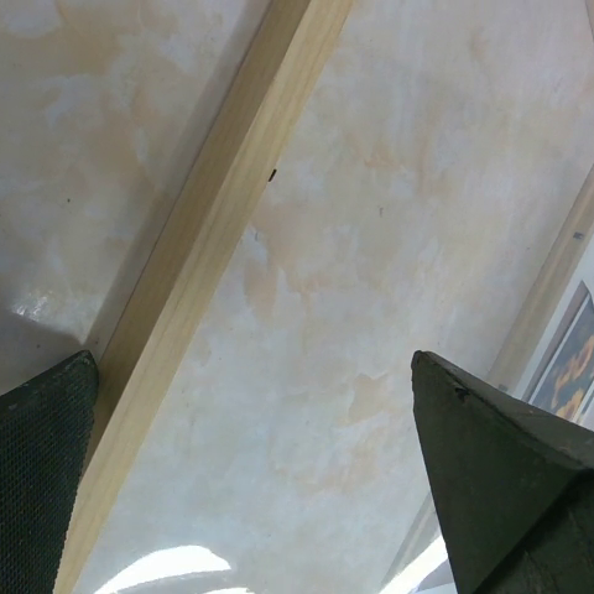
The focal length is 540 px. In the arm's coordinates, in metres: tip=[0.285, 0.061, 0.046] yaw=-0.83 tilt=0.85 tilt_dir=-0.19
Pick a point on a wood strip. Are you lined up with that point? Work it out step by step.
Wood strip: pixel (298, 31)
Where the gripper would land, going straight down: (194, 332)
Gap right in the image: about 0.037 m
Gap up in the image: about 0.086 m
Image right, in the arm's axes = (cos(yaw), sin(yaw)) = (cos(-0.83), sin(-0.83)) = (0.675, -0.738)
Image up, in the arm's axes = (-sin(yaw), cos(yaw)) = (0.738, 0.675)
Move = gap right * image right + gap up * image up = 0.037 * (0.675, -0.738) + 0.086 * (0.738, 0.675) = (0.088, 0.031) m
Target = tip + move = (0.285, 0.061) + (0.088, 0.031) = (0.373, 0.092) m
Length of the move = sqrt(0.088^2 + 0.031^2) = 0.093 m
Lined up (within 0.02 m)? 0.093 >= 0.02, so no
